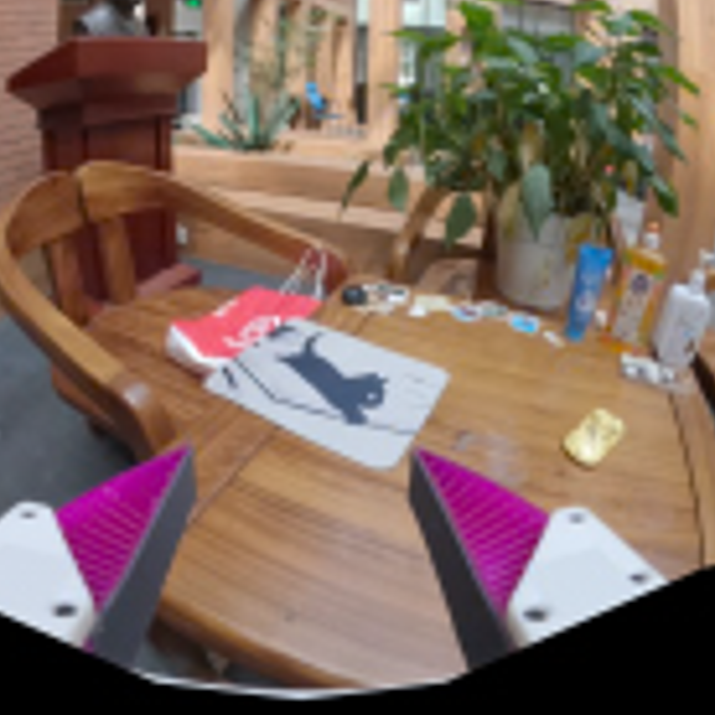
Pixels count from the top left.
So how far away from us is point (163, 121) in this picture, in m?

Maybe 1.492 metres.

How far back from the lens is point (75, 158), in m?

Maybe 1.231 metres.

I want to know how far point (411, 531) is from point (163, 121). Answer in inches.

They're about 68.4 inches apart.

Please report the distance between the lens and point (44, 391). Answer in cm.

Roughly 125.9 centimetres from the viewpoint.

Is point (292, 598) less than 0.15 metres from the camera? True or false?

False

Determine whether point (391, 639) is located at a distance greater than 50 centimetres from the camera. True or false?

False

